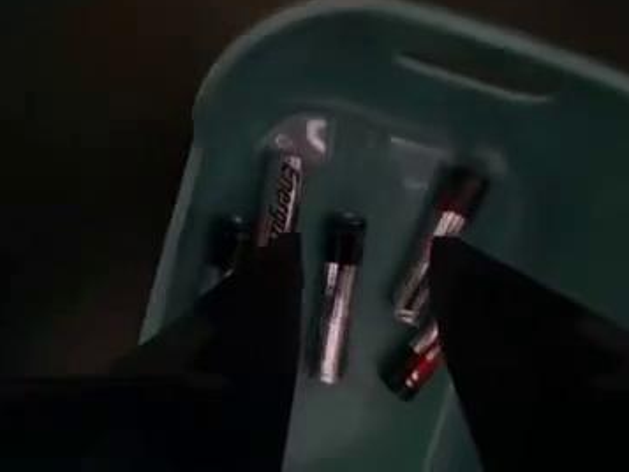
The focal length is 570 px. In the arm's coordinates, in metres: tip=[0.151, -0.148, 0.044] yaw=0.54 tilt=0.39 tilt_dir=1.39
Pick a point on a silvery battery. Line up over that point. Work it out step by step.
Silvery battery: pixel (284, 173)
Where the gripper would land: (303, 221)
Error right in the picture: about -0.006 m
Error up in the picture: about 0.014 m
Picture right, in the arm's axes = (cos(yaw), sin(yaw)) = (cos(0.54), sin(0.54)) = (0.858, 0.514)
Picture up, in the arm's axes = (-sin(yaw), cos(yaw)) = (-0.514, 0.858)
Move = error right * picture right + error up * picture up = -0.006 * (0.858, 0.514) + 0.014 * (-0.514, 0.858) = (-0.012, 0.009) m
Target = tip + move = (0.151, -0.148) + (-0.012, 0.009) = (0.139, -0.139) m
Distance to move = sqrt((-0.012)^2 + 0.009^2) = 0.015 m
Already lined up (within 0.02 m)? 0.015 < 0.02, so yes
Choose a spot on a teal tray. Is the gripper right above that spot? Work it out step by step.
Teal tray: pixel (434, 87)
Where the gripper would land: (303, 221)
Error right in the picture: about 0.030 m
Error up in the picture: about 0.036 m
Picture right, in the arm's axes = (cos(yaw), sin(yaw)) = (cos(0.54), sin(0.54)) = (0.858, 0.514)
Picture up, in the arm's axes = (-sin(yaw), cos(yaw)) = (-0.514, 0.858)
Move = error right * picture right + error up * picture up = 0.030 * (0.858, 0.514) + 0.036 * (-0.514, 0.858) = (0.007, 0.046) m
Target = tip + move = (0.151, -0.148) + (0.007, 0.046) = (0.158, -0.102) m
Distance to move = sqrt(0.007^2 + 0.046^2) = 0.047 m
Lined up (within 0.02 m)? 0.047 >= 0.02, so no
